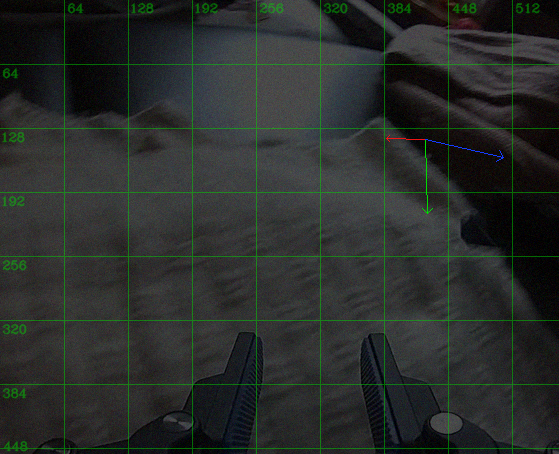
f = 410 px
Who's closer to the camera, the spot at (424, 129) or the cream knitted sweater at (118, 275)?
The cream knitted sweater at (118, 275), it seems.

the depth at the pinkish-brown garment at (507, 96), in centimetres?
I'd estimate 35.0 cm.

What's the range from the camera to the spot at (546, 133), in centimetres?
Its depth is about 33.2 cm.

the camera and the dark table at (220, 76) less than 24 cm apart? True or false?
false

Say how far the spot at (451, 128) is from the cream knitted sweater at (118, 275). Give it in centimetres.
Just about 31.8 cm.

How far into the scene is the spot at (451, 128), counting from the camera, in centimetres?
35.1 cm from the camera.

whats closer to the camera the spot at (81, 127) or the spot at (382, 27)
The spot at (81, 127) is nearer the lens.

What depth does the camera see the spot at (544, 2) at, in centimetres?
It's roughly 175.5 cm from the lens.

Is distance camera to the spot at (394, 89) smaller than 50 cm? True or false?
true

